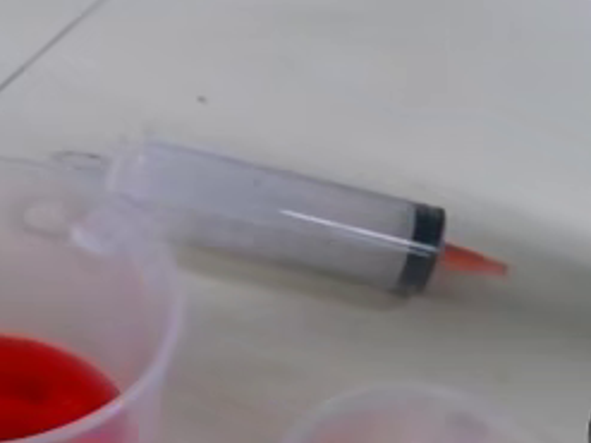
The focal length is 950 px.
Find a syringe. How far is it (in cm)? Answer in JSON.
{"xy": [283, 219], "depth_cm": 37.1}
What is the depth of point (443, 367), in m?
0.344
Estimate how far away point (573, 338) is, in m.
0.368
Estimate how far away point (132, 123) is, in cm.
43.4
